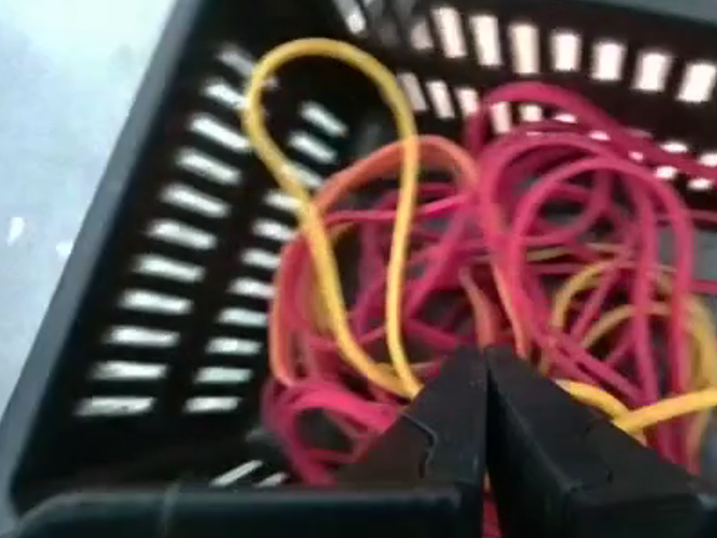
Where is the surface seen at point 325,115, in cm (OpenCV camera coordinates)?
(-0.7, -3.5, 13.5)

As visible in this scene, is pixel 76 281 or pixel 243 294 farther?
pixel 243 294

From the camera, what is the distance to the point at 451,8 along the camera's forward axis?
9.6 centimetres

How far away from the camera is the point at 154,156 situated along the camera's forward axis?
0.109m

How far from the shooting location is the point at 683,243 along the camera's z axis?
0.330ft

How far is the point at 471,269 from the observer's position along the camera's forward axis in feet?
0.381

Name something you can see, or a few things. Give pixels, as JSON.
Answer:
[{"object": "black mesh tray", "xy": [118, 305]}]

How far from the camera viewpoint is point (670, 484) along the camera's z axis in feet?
0.185

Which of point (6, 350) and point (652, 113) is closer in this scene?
point (652, 113)

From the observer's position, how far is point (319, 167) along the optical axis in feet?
0.459

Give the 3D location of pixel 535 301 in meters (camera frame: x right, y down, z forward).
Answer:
(0.033, 0.006, 0.106)

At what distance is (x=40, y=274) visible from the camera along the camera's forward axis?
5.118 feet

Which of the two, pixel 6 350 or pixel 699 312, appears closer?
pixel 699 312

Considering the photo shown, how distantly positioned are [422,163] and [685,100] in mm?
53

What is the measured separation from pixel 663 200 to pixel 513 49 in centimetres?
3.8

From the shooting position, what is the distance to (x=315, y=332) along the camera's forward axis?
0.127 metres

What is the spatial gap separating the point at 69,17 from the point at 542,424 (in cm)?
192.6

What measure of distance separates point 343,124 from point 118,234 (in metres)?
0.058
